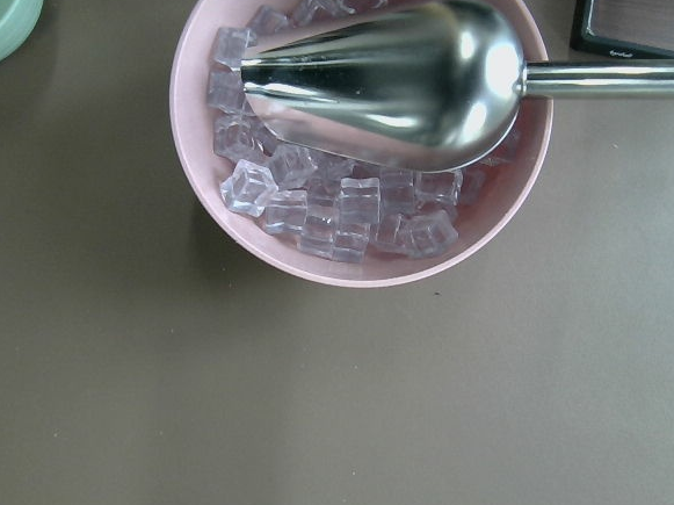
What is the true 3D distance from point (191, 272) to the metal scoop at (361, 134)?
~16.1 cm.
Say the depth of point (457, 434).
~35.7 cm.
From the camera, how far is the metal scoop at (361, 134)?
~27.7 cm.
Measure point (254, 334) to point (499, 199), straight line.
~18.2 cm.
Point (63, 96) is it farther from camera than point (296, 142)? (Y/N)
Y.
